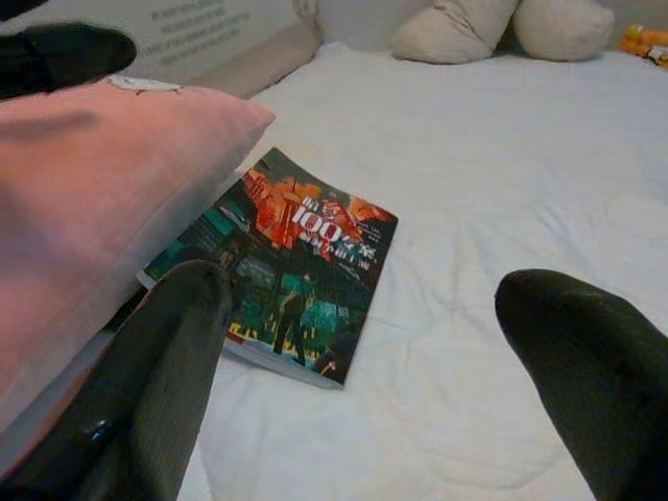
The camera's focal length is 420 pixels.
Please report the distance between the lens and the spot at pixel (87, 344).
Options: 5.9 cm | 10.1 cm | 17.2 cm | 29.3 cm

29.3 cm

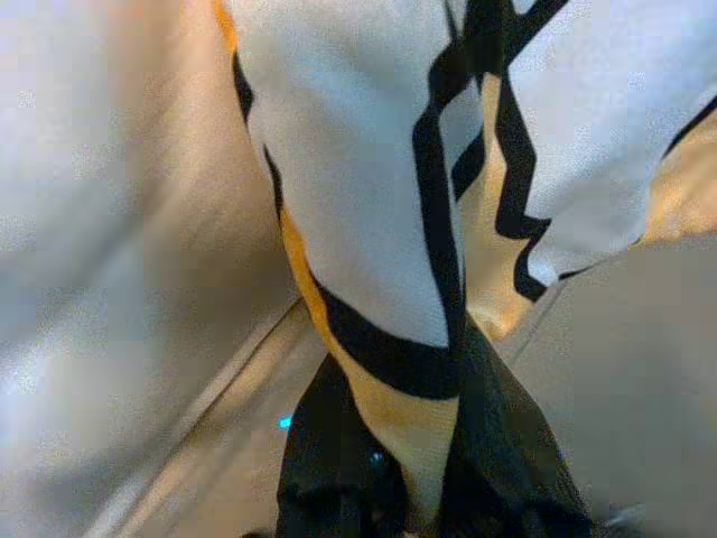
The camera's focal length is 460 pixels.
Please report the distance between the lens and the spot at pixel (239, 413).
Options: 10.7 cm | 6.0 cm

10.7 cm

